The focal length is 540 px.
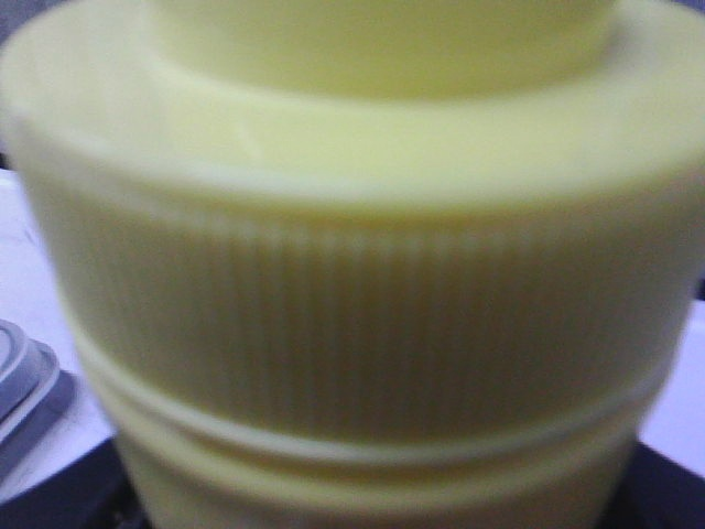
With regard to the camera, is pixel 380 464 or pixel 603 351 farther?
pixel 603 351

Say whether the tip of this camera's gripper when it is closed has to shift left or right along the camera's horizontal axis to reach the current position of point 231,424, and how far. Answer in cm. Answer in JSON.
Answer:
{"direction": "left", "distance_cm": 2.2}

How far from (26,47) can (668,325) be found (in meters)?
0.255

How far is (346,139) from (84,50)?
0.119 metres

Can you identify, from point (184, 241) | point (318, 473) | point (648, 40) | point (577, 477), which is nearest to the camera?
point (577, 477)

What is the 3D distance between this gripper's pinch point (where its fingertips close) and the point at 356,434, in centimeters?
1.3

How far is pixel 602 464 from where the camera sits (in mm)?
102

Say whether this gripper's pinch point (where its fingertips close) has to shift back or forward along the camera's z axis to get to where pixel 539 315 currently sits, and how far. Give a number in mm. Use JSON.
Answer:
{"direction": "forward", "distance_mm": 20}

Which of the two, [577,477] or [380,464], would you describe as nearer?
[577,477]

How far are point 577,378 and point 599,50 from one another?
0.123 m

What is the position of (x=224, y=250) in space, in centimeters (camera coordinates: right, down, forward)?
(-3.0, 0.0, 13.2)

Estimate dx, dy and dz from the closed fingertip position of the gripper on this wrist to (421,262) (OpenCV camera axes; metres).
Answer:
(0.014, -0.029, 0.010)

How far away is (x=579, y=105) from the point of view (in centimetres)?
17.8

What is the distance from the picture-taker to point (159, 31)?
201mm

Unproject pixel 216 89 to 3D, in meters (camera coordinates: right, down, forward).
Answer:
(-0.044, -0.054, 0.181)

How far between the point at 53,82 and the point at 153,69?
1.45 inches

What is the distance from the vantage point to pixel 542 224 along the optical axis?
0.139 metres

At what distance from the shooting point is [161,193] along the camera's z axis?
0.146 metres

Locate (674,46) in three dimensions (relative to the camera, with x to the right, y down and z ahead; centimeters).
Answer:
(11.9, -7.5, 19.9)

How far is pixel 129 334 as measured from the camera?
0.146 metres

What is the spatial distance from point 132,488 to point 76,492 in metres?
0.011

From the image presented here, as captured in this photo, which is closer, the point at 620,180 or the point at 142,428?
the point at 142,428

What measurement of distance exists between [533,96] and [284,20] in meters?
0.085

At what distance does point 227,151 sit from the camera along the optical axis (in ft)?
0.502

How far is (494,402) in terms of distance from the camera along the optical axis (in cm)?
9.2

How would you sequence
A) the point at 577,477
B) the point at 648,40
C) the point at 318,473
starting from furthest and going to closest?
the point at 648,40 > the point at 318,473 > the point at 577,477

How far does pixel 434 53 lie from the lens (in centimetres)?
17.7
